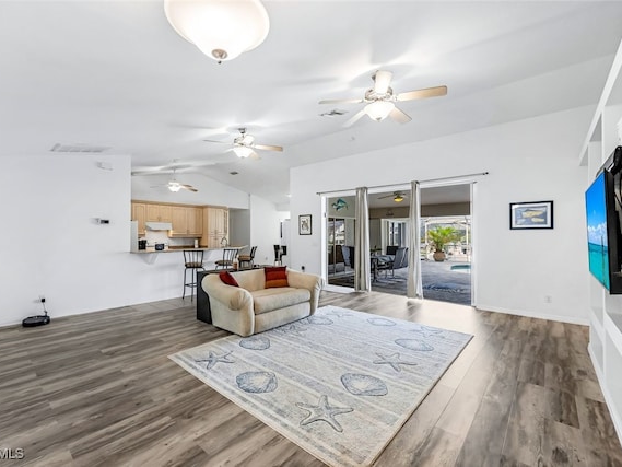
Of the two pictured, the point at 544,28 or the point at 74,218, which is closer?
the point at 544,28

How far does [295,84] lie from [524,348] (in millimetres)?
3960

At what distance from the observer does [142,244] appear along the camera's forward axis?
5.87m

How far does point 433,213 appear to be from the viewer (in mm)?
11221

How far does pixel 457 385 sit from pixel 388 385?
2.01 feet

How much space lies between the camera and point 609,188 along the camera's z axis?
1.79 metres

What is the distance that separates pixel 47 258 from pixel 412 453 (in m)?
5.72

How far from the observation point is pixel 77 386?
255cm

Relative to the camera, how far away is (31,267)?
4494mm

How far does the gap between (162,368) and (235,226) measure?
8.56m

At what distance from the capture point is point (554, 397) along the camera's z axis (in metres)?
2.49

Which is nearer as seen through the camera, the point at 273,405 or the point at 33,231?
the point at 273,405

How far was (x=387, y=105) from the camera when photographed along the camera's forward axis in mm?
3266

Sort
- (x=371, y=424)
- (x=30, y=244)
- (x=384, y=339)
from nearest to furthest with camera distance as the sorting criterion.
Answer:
(x=371, y=424) → (x=384, y=339) → (x=30, y=244)

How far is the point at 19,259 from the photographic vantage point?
4.40 metres

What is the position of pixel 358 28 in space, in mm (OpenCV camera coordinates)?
(371, -1638, 2390)

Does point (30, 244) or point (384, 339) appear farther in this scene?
point (30, 244)

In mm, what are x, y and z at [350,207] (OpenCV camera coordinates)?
(1378, -939, 10627)

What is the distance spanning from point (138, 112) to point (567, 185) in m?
6.02

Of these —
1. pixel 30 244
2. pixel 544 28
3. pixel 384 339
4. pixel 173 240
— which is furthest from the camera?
pixel 173 240

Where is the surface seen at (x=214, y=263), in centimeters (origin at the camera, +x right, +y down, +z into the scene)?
(-227, 69, 686)

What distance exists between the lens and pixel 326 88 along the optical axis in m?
3.42

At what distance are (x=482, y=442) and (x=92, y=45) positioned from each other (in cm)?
378
